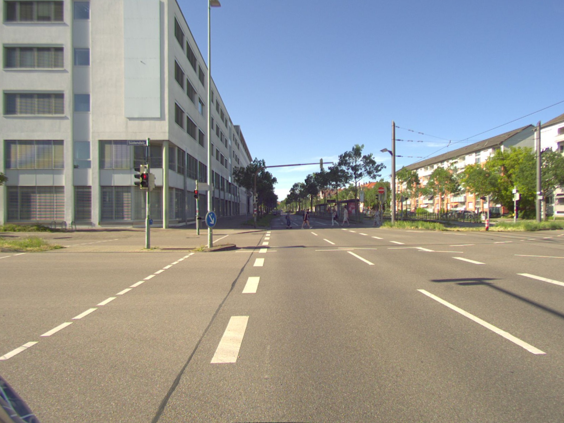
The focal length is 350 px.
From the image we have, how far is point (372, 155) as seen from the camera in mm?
41727

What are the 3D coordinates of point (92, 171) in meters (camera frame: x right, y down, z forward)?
(-14.78, -3.05, 27.19)

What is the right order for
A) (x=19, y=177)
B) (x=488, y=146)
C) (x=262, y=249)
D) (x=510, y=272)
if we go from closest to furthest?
(x=510, y=272) < (x=262, y=249) < (x=19, y=177) < (x=488, y=146)

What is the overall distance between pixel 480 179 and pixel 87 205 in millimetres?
53991

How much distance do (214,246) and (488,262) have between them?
947 cm

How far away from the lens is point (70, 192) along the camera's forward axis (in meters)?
27.2

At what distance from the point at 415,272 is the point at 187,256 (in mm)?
7107

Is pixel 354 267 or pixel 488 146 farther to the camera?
pixel 488 146

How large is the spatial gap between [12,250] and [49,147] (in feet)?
70.0

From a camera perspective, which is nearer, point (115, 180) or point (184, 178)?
point (115, 180)

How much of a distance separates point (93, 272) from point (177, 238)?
12710 millimetres

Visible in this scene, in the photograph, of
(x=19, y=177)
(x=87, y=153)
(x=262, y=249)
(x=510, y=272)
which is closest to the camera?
(x=510, y=272)

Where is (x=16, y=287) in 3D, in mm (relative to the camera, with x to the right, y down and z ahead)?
(-5394, 1503, 7060)

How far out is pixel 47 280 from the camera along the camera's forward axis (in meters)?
7.87

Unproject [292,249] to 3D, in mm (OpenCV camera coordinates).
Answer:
(397, 1428, 13777)

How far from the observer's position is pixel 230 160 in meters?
70.7

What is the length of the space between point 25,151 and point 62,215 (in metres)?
5.57

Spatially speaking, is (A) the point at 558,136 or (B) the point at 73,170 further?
(A) the point at 558,136

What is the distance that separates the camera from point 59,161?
89.5 feet

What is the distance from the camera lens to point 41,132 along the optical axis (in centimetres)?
2706

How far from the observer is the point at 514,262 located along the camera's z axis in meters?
9.72

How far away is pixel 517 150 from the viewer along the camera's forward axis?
197 ft

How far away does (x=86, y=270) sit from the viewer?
29.6 feet
